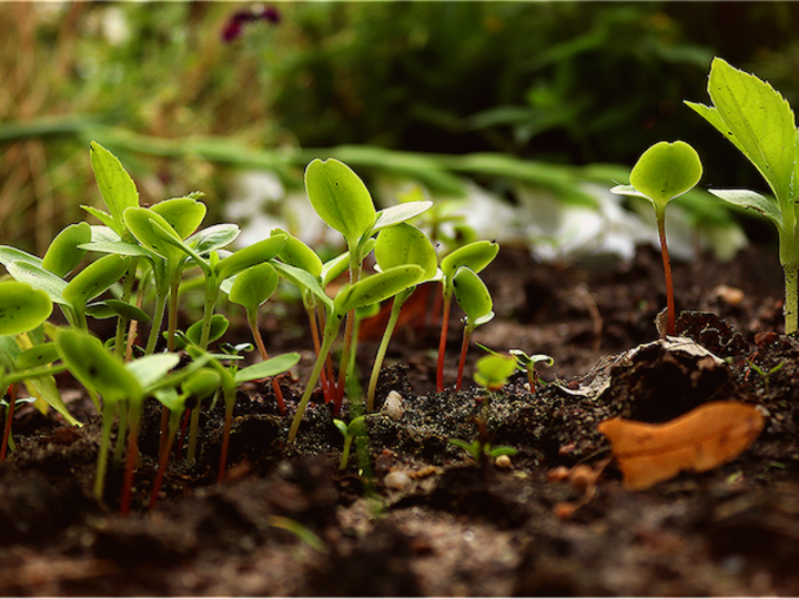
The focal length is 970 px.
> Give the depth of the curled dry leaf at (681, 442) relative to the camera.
7.4 inches
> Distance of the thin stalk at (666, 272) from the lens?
9.1 inches
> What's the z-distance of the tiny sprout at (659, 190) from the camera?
8.6 inches
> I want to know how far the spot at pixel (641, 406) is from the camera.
8.3 inches
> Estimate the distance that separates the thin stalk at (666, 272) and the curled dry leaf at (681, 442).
2.2 inches
